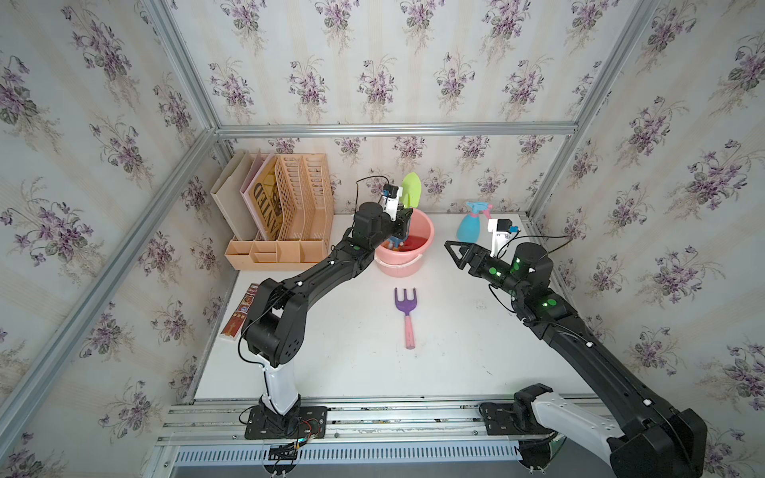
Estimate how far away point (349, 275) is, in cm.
64.4
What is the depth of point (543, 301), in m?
0.55
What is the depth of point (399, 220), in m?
0.76
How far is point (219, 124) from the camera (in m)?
0.95
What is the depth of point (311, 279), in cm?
54.7
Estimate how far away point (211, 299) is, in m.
0.97
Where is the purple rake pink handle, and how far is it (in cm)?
(407, 304), 95.4 cm
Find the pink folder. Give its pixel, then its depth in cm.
(260, 164), 95.0 cm
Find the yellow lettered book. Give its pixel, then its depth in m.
(261, 195), 0.949 m
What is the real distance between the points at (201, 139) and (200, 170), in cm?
11.2
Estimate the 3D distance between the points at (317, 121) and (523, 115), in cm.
68.5
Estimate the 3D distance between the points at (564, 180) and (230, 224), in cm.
119.2
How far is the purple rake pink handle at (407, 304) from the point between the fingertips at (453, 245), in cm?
31.2
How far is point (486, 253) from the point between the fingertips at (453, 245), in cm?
11.2
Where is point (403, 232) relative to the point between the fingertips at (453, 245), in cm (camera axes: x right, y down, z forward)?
-12.2, -3.3, 3.8
